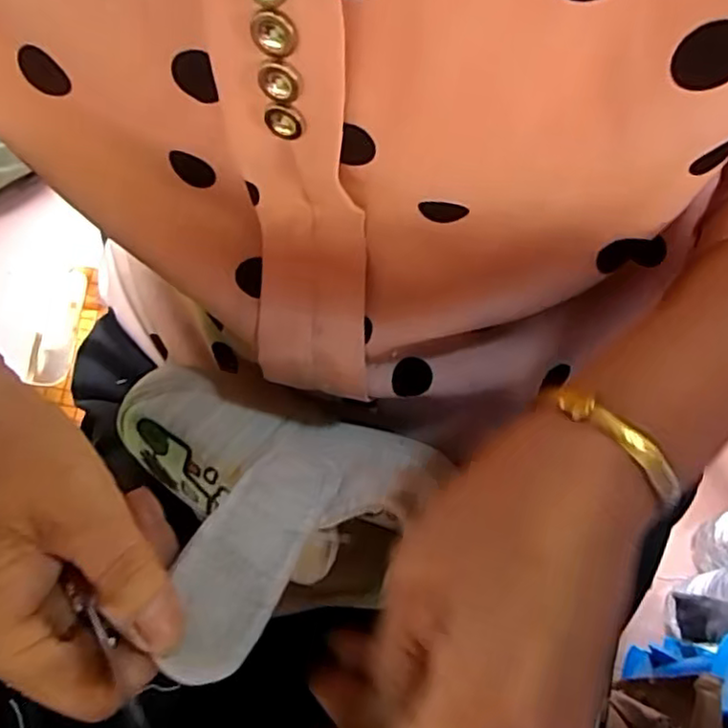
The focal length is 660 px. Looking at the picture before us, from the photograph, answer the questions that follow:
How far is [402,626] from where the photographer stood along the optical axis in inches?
7.37

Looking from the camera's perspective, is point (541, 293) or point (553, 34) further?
point (541, 293)

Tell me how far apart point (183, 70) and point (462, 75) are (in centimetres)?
8.3

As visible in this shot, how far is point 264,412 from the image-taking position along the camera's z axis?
0.884 feet

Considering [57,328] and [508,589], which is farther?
[57,328]

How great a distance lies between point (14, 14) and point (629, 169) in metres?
0.197

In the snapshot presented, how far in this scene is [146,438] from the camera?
0.273m

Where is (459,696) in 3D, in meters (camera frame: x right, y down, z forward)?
(0.024, 0.082, 0.160)

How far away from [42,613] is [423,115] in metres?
0.171

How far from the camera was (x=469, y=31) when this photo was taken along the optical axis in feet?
0.532

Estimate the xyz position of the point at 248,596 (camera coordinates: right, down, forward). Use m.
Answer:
(-0.036, 0.073, 0.204)

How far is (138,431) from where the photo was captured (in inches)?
10.74

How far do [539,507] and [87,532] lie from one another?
12.3 cm

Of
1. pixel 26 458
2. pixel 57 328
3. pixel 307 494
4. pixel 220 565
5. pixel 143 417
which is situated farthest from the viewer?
pixel 57 328

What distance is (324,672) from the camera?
227mm

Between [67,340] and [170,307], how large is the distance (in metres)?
0.172

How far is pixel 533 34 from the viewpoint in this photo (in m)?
0.160

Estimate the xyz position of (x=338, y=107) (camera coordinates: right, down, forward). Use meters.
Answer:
(-0.007, -0.070, 0.182)

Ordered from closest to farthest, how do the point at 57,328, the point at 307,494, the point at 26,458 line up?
the point at 26,458, the point at 307,494, the point at 57,328

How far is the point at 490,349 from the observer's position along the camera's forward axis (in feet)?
0.897

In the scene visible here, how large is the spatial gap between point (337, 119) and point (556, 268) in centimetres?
10.0

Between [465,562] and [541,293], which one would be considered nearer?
[465,562]

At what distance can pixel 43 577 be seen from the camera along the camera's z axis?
178 mm
